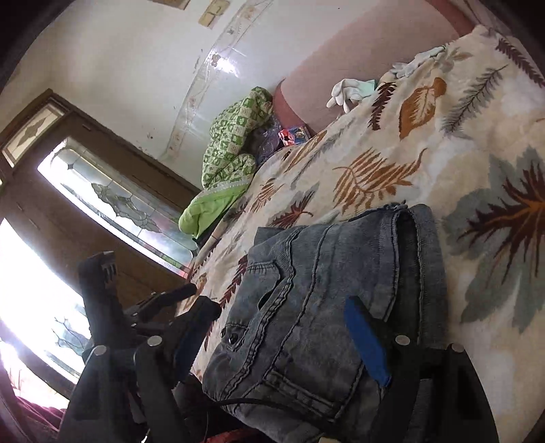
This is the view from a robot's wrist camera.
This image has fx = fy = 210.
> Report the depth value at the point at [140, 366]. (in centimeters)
It's roughly 5.4 cm from the lens.
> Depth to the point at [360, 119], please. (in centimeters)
I'd say 36.9 cm.
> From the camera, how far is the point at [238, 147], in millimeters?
Roughly 741 mm.
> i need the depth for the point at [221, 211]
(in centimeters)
Its depth is about 78.0 cm.
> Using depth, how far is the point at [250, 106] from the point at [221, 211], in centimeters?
~42.0 cm
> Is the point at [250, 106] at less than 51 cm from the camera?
Nope
